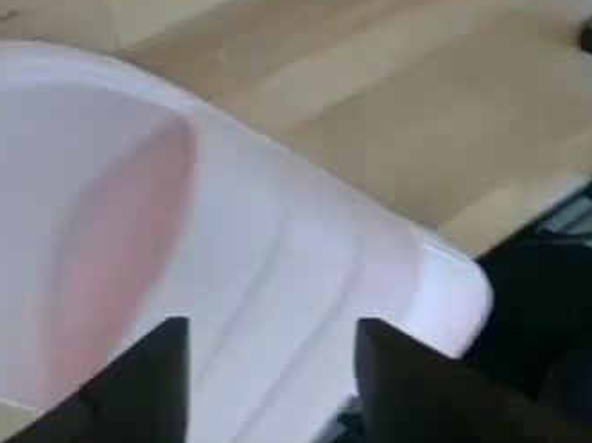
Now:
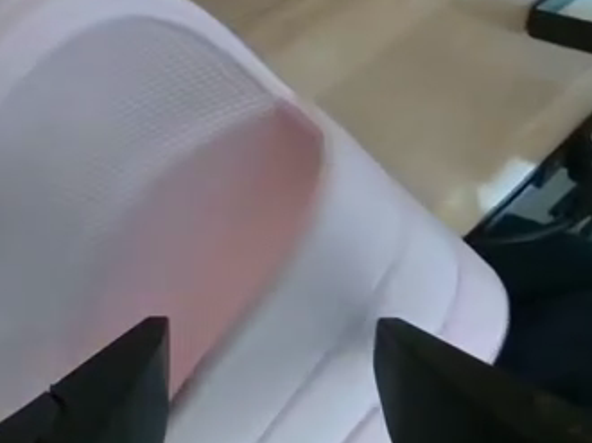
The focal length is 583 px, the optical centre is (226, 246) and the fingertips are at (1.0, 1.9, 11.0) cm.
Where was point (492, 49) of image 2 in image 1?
[543, 61]
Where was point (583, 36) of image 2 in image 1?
out of view
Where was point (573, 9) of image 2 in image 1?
out of view
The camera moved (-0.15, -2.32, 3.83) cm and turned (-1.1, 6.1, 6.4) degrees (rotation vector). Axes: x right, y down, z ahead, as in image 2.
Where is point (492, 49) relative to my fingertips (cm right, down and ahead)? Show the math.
In image 1: (543, 61)
Lens distortion: small
Corrected for the turn = (543, 61) rotated by (1.1, -6.1, -6.4) degrees = (447, 28)
Disparity in x = 447 - 492 = -45 px
Pixels from centre = 447 - 226 = 221 px
Depth = (focal length × move right - pixels from centre × move ahead) / disparity = (583 × (-0.15) - 221 × 3.83) / (-45) = (-87.45 - 846.43) / (-45) = -933.88 / (-45) = 20.8 cm
Right of the camera = (x - centre x) × depth / focal length = (492 - 226) × 20.8 / 583 = 9.5 cm
Down from the camera = (y - centre y) × depth / focal length = (49 - 246) × 20.8 / 583 = -7.0 cm
From the fingertips = (right, down, depth) - fingertips = (9.5, -7.0, 20.8) - (1.0, 1.9, 11.0) = (8.5, -8.9, 9.8) cm
Between the fingers? no
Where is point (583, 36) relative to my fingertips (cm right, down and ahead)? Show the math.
In image 1: out of view, so can't triangulate
Depth ≈ 21.2 cm
Right of the camera ≈ 13.2 cm
Down from the camera ≈ -7.7 cm
From the fingertips = (right, down, depth) - fingertips = (13.2, -7.7, 21.2) - (1.0, 1.9, 11.0) = (12.2, -9.6, 10.2) cm
Between the fingers? no
